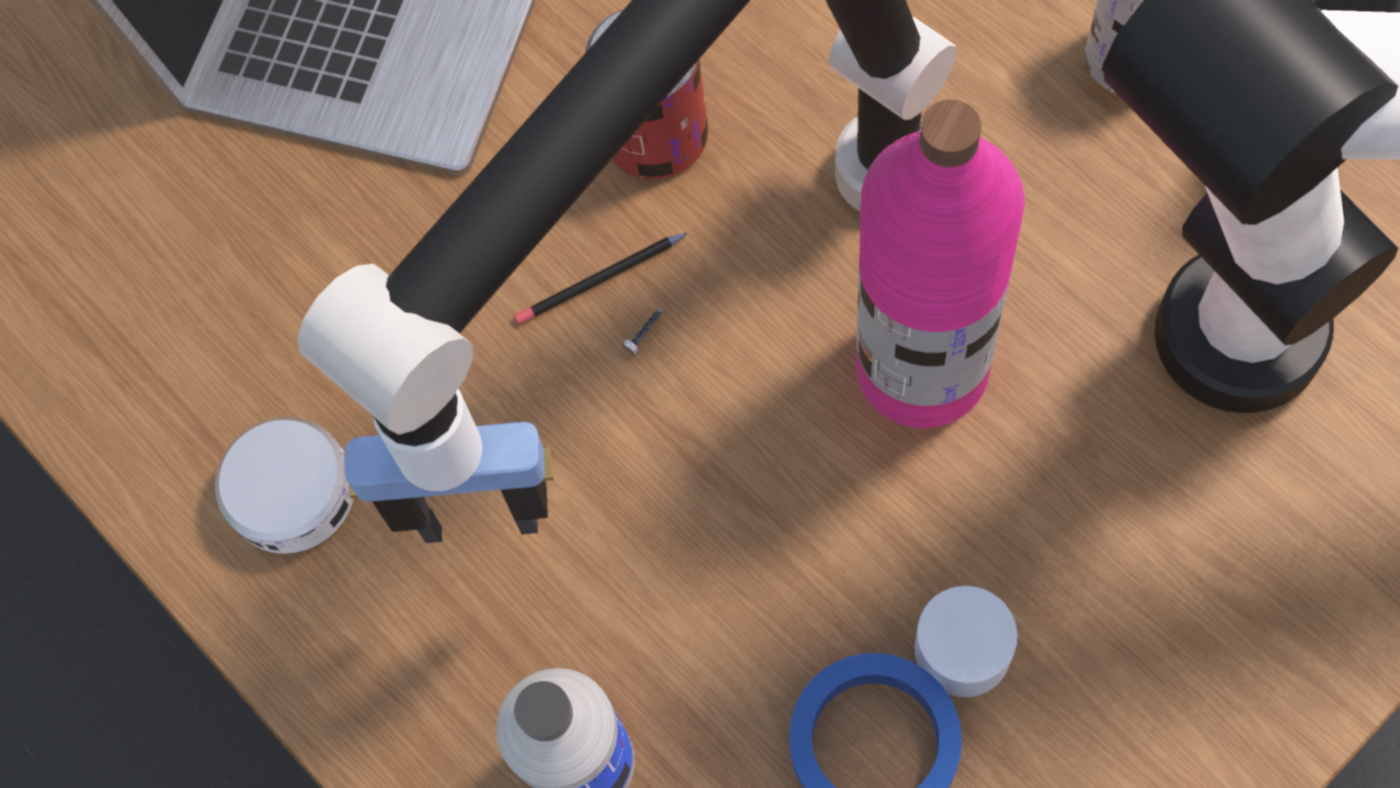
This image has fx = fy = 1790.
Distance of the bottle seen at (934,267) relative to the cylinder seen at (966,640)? 25.0 centimeters
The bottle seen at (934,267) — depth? 94.7 centimeters
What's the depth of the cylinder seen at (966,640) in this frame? 106.9 centimeters
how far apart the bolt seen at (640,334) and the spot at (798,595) 20.7 centimeters
